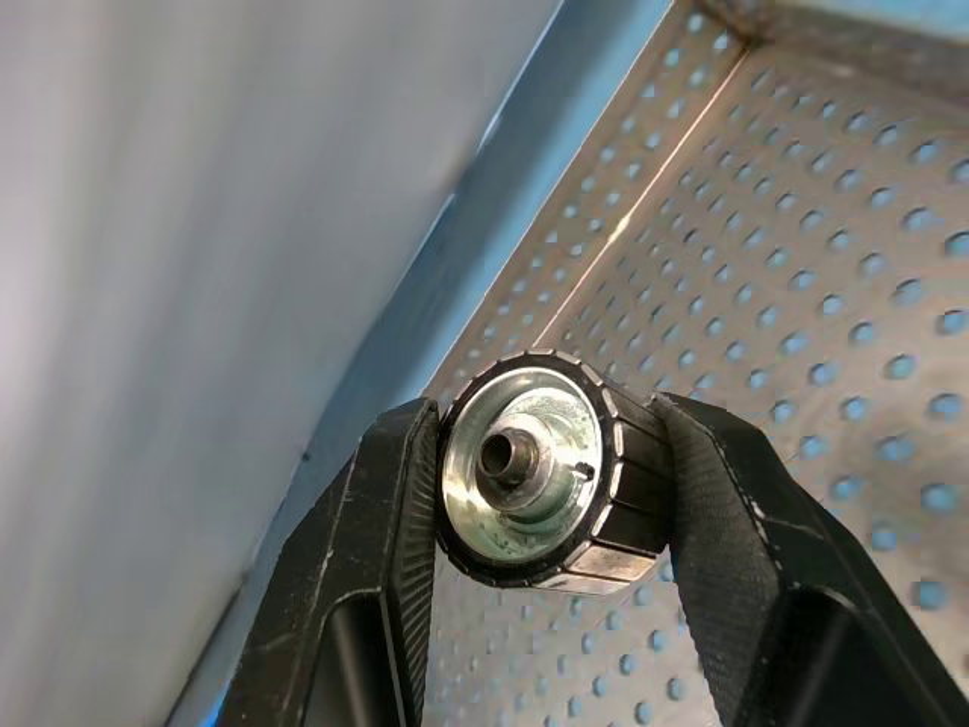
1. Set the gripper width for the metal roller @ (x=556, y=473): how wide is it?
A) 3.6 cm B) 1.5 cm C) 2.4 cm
A) 3.6 cm
